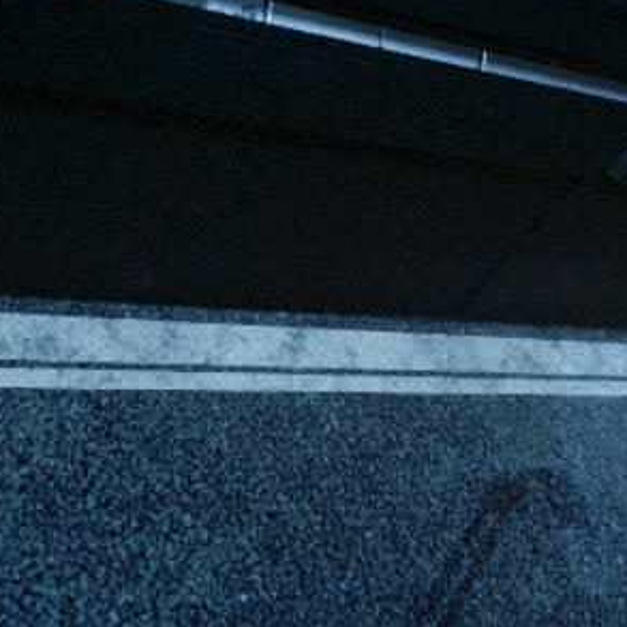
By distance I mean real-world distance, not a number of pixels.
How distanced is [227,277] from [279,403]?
47.3 inches

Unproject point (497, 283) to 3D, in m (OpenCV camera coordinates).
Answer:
(1.82, -0.32, 7.10)

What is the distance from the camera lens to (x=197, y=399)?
5.74 m

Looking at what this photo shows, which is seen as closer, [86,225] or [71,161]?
[71,161]

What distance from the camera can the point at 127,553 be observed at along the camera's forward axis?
4.79 m

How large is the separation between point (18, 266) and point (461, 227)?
3794 mm

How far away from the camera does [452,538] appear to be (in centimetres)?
594

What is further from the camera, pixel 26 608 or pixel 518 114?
pixel 518 114

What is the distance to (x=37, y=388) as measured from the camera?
5223 millimetres

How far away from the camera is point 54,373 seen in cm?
536

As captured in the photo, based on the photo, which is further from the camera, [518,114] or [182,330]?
[182,330]

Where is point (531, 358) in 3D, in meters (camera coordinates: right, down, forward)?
(2.34, 0.47, 7.71)

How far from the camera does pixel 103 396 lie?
5408mm

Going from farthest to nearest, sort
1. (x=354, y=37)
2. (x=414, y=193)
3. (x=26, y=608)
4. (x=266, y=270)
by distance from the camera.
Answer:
(x=266, y=270)
(x=414, y=193)
(x=26, y=608)
(x=354, y=37)

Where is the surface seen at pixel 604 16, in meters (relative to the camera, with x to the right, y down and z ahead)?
(1.80, -1.87, 4.37)

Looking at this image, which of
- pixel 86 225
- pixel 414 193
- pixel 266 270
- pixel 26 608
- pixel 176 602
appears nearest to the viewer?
pixel 26 608

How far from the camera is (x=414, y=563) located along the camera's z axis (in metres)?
5.66

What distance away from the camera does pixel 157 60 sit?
386 cm

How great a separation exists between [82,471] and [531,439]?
4.32 m

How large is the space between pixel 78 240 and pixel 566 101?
374cm

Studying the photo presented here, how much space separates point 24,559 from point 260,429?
6.84 feet

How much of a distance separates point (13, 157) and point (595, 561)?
19.3 ft

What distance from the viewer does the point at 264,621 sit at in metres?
4.91
